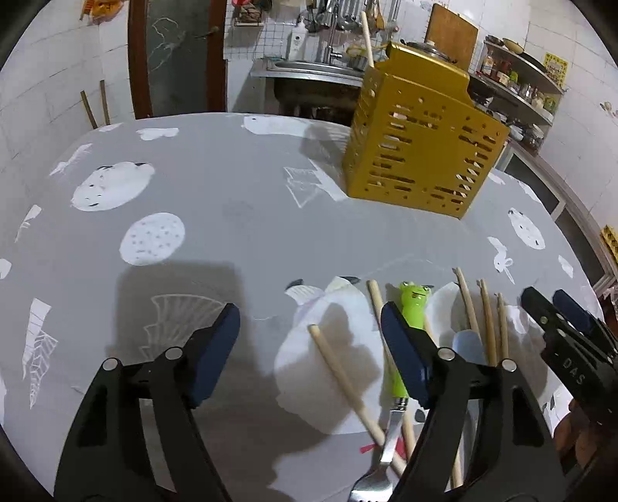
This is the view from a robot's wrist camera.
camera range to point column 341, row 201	224mm
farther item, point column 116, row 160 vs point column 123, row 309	Point column 116, row 160
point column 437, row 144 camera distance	182mm
